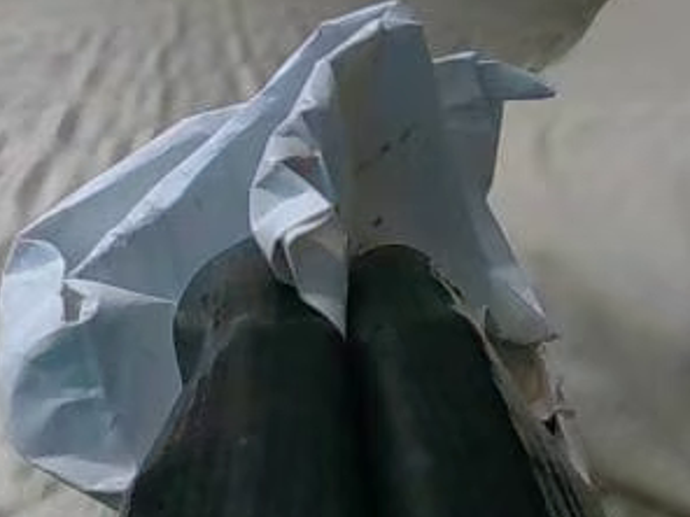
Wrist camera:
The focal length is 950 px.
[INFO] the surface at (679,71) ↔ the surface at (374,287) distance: 32.9 cm
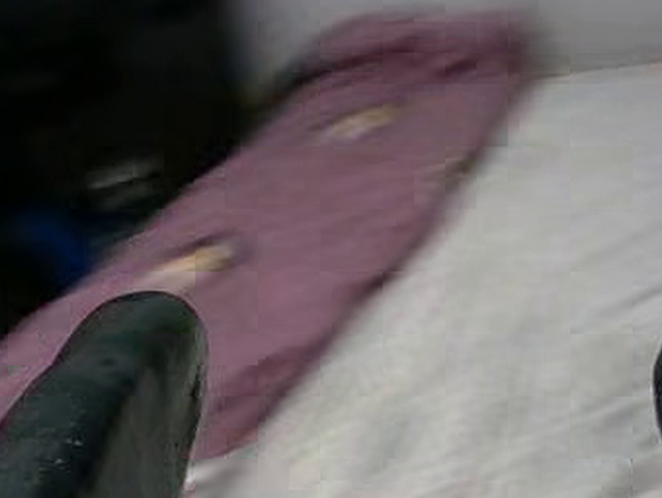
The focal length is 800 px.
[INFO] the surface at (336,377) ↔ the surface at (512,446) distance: 19.4 cm
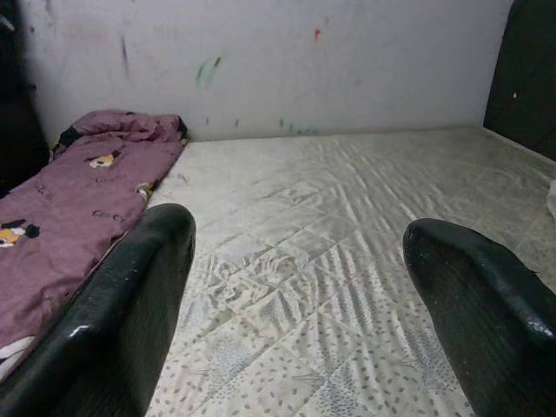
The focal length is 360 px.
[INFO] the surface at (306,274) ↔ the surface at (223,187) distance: 46.0 cm
